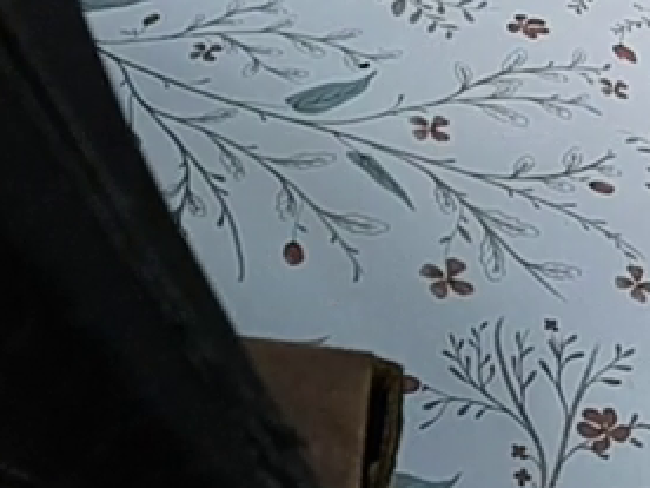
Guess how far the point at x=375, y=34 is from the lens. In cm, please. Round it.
29 cm
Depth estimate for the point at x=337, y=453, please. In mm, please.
75 mm
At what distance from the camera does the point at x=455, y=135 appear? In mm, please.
254 mm
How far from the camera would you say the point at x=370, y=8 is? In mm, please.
304 mm
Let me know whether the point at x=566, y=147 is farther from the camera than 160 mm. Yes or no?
yes
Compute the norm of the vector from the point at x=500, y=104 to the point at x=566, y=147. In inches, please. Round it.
1 in
